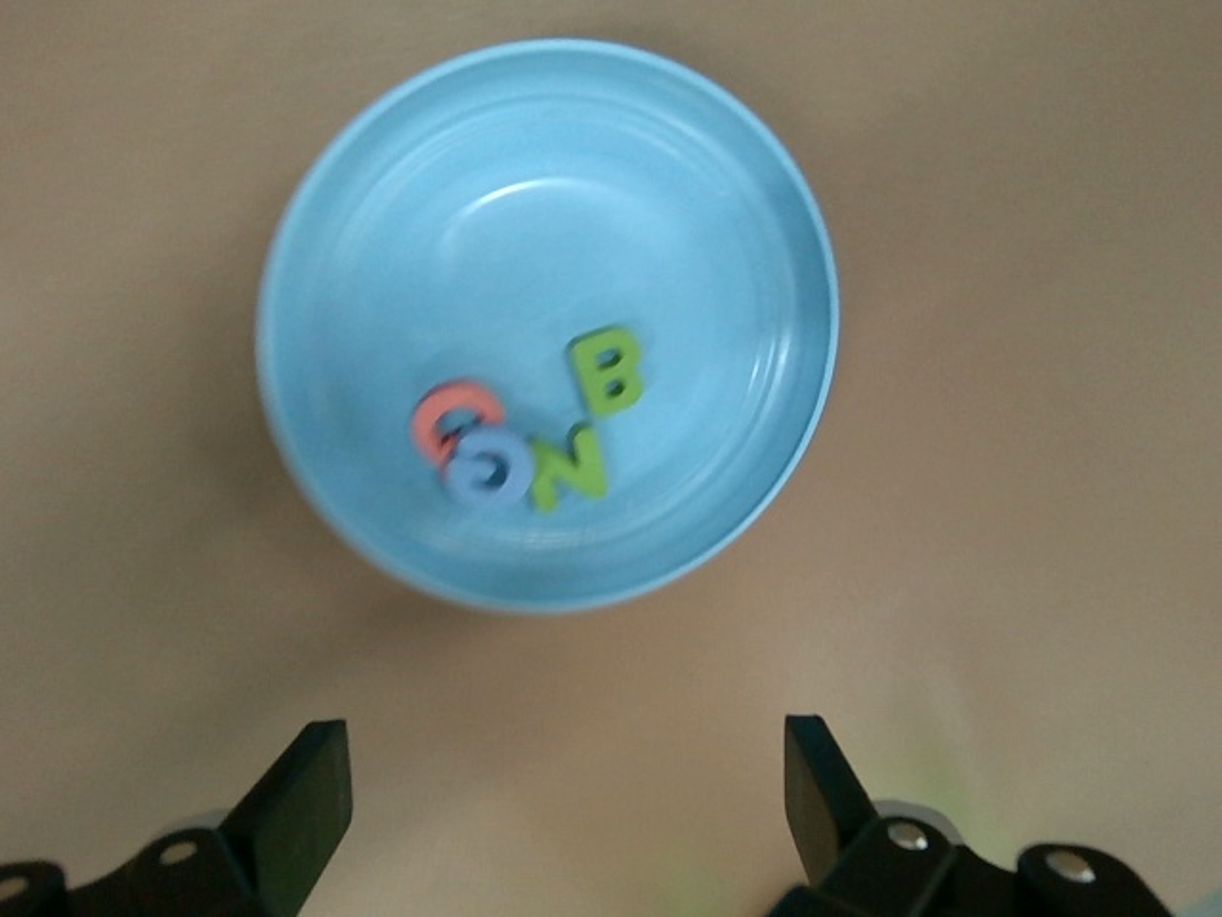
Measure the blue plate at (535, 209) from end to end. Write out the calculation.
True size: about 19.4 cm
Endpoints: (258, 326), (837, 326)
Apparent size = 837 - 258 = 579 px
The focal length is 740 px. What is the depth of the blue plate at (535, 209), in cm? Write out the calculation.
Distance from the camera = focal length * true size / apparent size = 740 * 19.4 / 579 = 24.8 cm
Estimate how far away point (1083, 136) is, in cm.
28.8
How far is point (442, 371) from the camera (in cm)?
26.5
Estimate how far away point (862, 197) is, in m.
0.28
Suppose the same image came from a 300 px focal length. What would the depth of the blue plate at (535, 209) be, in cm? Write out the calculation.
Distance from the camera = focal length * true size / apparent size = 300 * 19.4 / 579 = 10.1 cm
